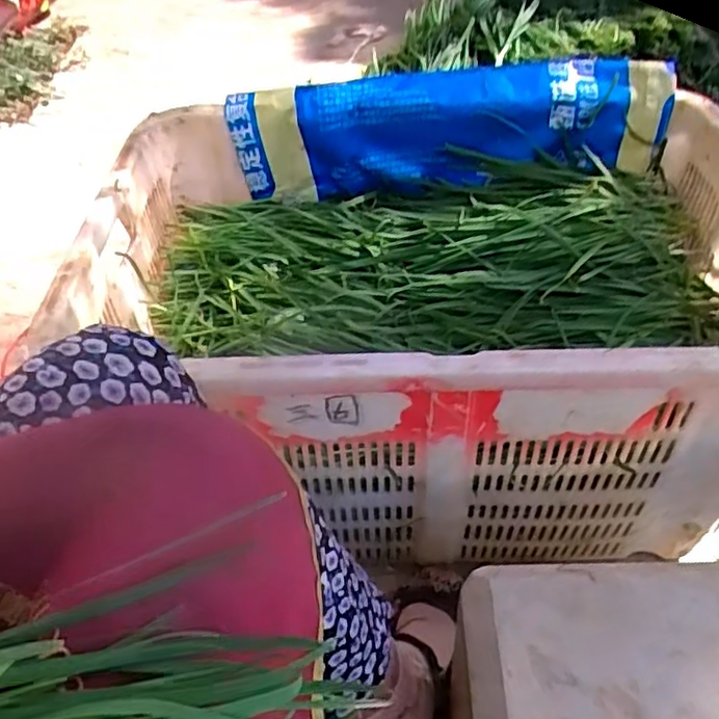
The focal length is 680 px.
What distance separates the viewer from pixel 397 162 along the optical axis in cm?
86.5

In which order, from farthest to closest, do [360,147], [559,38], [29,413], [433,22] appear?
[433,22]
[559,38]
[360,147]
[29,413]

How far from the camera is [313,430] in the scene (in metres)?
0.587

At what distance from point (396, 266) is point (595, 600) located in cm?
44.3

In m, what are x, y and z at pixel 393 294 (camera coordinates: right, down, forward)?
(0.038, -0.073, 0.764)

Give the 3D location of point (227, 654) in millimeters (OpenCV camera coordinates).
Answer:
(-53, 118, 275)

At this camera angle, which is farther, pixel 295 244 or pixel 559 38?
pixel 559 38

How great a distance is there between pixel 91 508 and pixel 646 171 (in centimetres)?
78.6

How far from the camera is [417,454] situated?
2.004 ft

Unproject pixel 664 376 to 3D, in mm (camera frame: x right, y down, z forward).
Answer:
(225, 13, 505)

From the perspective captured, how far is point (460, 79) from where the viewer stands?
826mm

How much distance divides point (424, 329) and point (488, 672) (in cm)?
38.2

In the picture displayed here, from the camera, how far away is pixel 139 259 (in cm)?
76.8

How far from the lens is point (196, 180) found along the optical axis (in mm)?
866

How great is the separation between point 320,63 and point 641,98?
1.186 metres

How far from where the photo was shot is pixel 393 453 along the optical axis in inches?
24.09

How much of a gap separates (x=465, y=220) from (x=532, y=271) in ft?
0.373

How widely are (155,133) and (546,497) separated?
1.998ft

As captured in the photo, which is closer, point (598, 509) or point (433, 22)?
point (598, 509)

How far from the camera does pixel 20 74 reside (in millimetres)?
1736

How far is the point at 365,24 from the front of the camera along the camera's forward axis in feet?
6.291

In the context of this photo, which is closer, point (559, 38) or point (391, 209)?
point (391, 209)

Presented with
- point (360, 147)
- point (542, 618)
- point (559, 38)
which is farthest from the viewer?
point (559, 38)
